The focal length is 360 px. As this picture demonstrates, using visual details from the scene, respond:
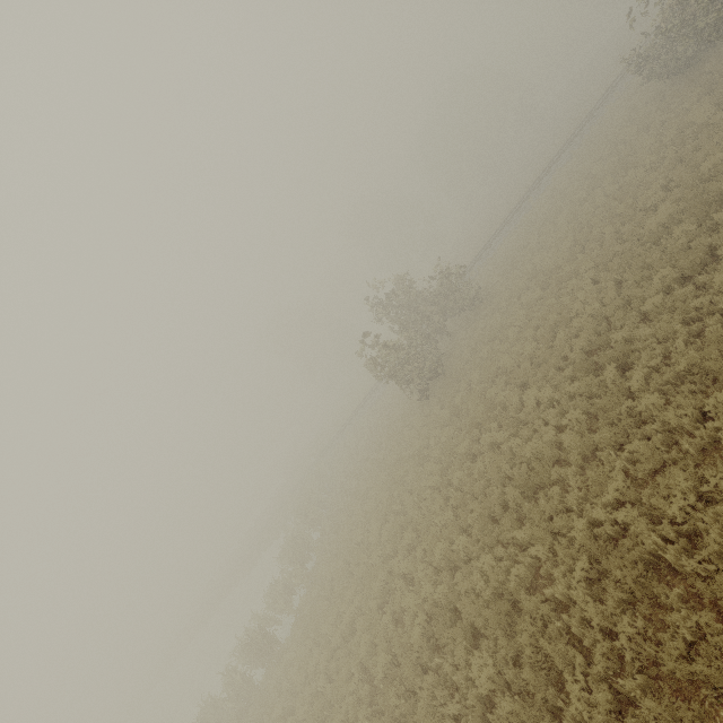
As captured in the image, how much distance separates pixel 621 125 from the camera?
22.8 meters

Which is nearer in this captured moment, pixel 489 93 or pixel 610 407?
pixel 610 407

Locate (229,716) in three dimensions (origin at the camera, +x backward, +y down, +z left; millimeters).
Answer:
(-17406, 17107, 6337)

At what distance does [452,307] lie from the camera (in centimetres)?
2534

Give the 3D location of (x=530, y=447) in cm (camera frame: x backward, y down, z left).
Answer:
(-1084, 259, -507)

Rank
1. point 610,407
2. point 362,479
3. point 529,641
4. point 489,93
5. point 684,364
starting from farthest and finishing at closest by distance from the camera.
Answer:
point 489,93 → point 362,479 → point 610,407 → point 684,364 → point 529,641

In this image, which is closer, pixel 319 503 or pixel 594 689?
pixel 594 689

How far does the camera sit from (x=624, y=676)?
6.04 m

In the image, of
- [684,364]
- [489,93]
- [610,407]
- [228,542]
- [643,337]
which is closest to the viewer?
[684,364]

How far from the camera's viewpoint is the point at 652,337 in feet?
31.7

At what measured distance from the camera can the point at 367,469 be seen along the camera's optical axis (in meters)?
24.2

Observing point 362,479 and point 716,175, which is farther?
point 362,479

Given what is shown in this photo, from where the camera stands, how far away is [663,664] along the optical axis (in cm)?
566

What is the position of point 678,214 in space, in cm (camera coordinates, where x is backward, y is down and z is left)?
(-1202, -490, -1054)

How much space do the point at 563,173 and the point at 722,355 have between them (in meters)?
25.0

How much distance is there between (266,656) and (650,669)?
1929cm
